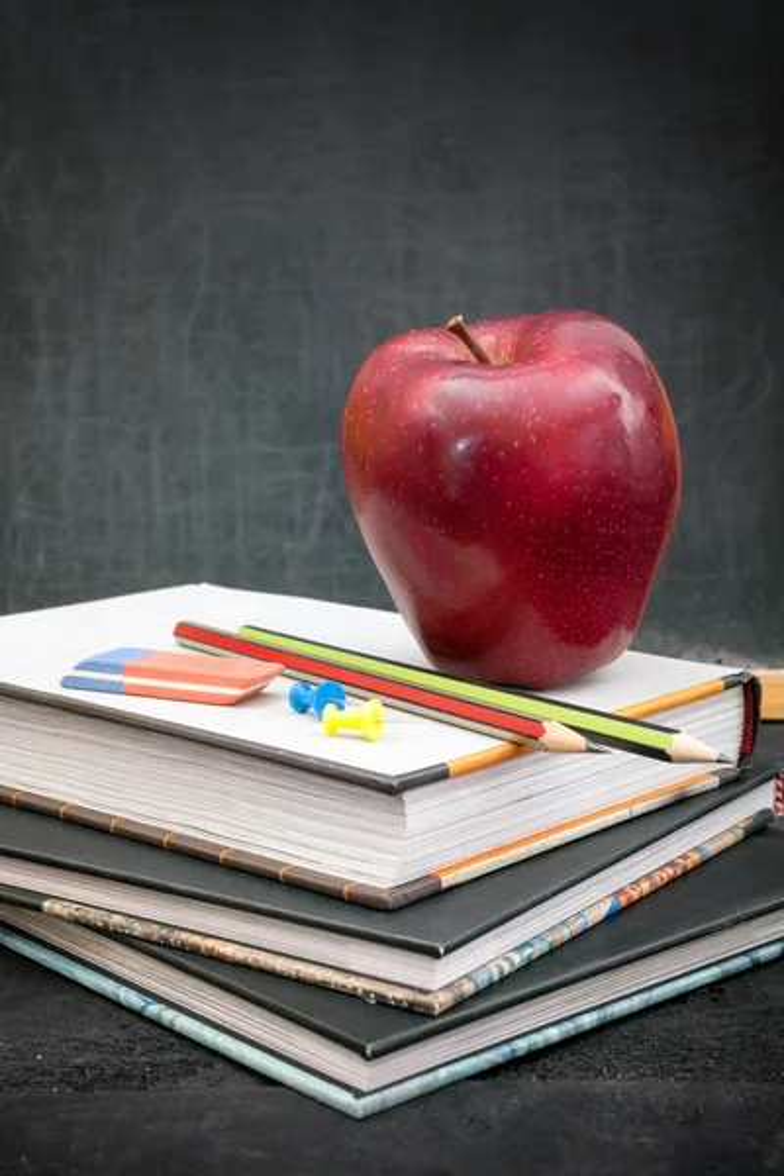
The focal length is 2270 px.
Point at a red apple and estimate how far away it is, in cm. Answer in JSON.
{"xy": [516, 490], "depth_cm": 48.7}
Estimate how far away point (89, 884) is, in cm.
46.9
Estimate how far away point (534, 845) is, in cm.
46.0
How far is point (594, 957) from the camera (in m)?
0.447
